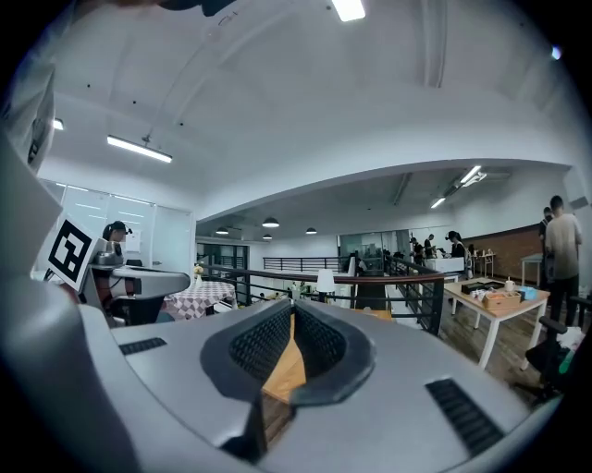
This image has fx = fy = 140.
Calculate the distance from the surface at <290, 183> to the surface at <375, 159>. Round it.
approximately 1.1 meters
Is the surface at <248, 226> nearer than 5 meters to the camera or not?
no
How far does the camera sit from the surface at <218, 230>? Round it.
approximately 5.5 meters
Which is further into the scene, the surface at <314, 215> or the surface at <375, 159>?
the surface at <314, 215>
Please report the distance between the lens and the surface at <343, 187>. Round it.
approximately 4.6 meters
